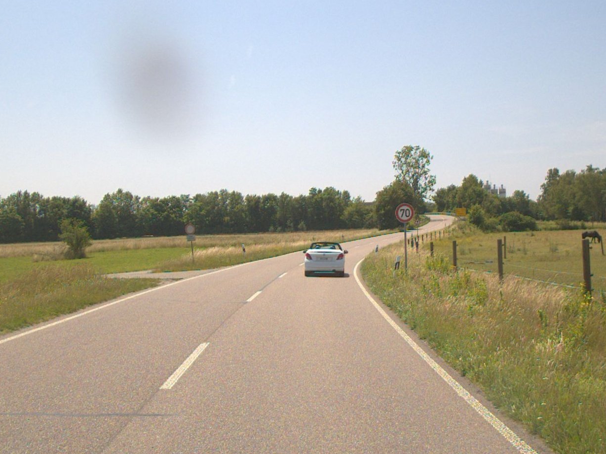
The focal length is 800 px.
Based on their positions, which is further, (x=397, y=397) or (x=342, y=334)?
(x=342, y=334)

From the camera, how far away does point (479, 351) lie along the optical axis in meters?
10.1

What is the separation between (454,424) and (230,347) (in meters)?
5.33

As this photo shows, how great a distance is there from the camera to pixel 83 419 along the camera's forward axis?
6974 mm

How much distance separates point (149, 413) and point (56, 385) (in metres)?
1.91

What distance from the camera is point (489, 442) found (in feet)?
20.9

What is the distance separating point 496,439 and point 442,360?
14.2ft

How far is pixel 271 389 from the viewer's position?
8428 mm

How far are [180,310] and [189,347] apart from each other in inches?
238

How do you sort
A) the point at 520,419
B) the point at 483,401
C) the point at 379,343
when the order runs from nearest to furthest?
the point at 520,419 → the point at 483,401 → the point at 379,343

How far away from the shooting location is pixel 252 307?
724 inches

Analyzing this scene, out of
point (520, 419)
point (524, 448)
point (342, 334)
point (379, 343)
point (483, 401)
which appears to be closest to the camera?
point (524, 448)

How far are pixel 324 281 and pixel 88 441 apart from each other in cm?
2366

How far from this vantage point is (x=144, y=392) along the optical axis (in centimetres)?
822

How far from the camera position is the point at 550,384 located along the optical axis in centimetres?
749

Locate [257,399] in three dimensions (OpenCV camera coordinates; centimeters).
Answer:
(-45, 164, 791)

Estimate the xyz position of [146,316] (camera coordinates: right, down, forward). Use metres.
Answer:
(-3.22, 1.75, 16.36)

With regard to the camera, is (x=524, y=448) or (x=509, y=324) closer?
(x=524, y=448)

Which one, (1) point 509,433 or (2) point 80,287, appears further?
(2) point 80,287

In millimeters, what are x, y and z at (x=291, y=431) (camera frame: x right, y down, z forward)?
(-90, 1600, 6519)

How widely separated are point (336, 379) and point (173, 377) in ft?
6.09

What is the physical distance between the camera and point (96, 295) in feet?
66.5

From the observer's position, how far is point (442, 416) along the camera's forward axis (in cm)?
717
